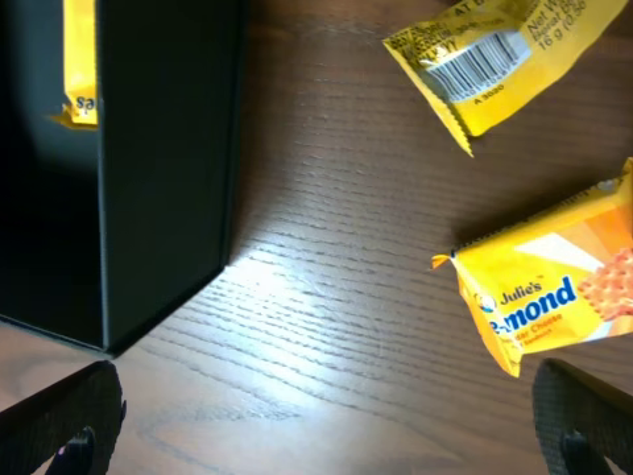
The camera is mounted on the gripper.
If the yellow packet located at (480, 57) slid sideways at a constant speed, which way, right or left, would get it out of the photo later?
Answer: Left
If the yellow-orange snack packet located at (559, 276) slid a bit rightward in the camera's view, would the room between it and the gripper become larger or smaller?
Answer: Larger
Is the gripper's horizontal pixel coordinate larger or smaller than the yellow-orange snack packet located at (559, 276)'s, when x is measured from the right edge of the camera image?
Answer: Larger
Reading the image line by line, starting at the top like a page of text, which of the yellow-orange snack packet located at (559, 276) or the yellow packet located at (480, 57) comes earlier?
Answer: The yellow packet
